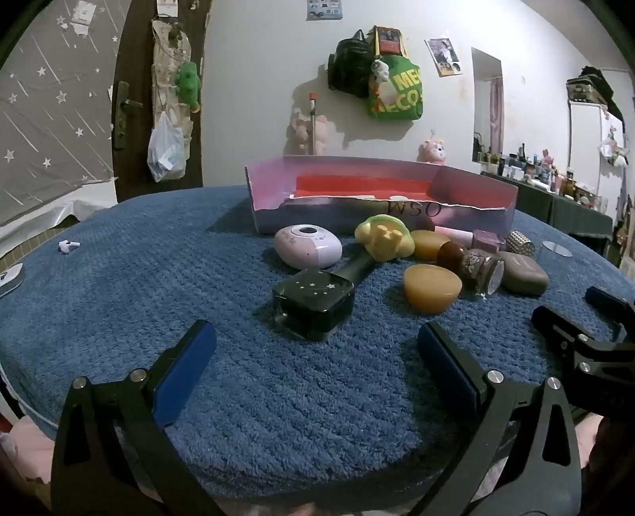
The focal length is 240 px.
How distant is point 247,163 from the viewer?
4.417ft

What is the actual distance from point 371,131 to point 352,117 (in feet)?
0.454

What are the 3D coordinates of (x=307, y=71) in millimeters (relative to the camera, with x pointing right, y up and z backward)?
(-44, 1036, -1114)

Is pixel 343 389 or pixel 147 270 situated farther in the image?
pixel 147 270

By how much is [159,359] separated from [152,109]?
3.663 feet

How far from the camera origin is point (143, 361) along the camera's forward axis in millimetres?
88

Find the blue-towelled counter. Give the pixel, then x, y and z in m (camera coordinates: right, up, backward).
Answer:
(119, 302), at (-0.134, -0.033, -0.126)

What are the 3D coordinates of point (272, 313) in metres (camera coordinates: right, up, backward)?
(-0.023, -0.033, -0.130)

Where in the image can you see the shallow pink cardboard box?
[380,198]

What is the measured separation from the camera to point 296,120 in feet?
4.031

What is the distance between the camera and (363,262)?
0.156m

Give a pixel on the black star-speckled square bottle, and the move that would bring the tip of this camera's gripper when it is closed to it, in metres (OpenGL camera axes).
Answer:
(313,303), offset (-0.001, 0.012, 0.020)

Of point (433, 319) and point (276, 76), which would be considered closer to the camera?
point (433, 319)

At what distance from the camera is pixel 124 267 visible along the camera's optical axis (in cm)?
16.9

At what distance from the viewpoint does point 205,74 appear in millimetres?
1087

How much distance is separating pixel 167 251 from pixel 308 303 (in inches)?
6.52

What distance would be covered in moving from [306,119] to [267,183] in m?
1.095

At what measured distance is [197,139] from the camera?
121.6 cm

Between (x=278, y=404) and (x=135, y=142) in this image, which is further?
(x=135, y=142)

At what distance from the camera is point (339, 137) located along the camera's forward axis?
4.225 feet
